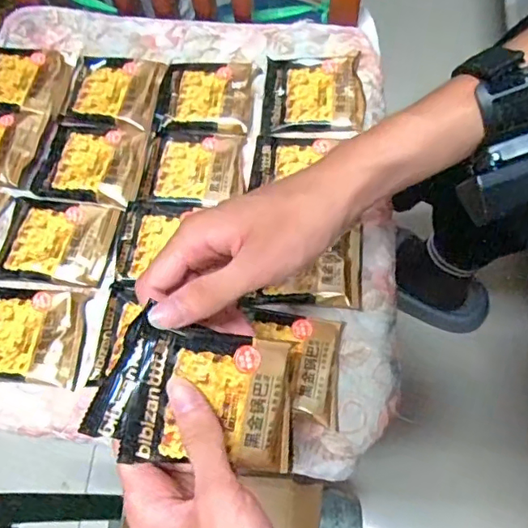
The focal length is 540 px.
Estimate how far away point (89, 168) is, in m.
0.468
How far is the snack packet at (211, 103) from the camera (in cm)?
49.7
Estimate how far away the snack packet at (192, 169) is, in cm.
46.5
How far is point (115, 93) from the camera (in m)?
0.499
